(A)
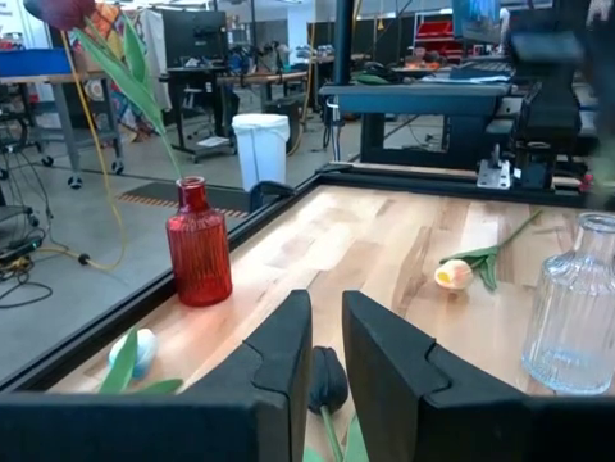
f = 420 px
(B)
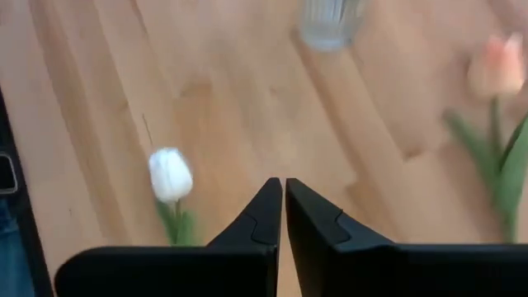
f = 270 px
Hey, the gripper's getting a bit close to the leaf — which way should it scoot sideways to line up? Right
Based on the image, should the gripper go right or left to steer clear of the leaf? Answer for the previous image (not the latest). Right
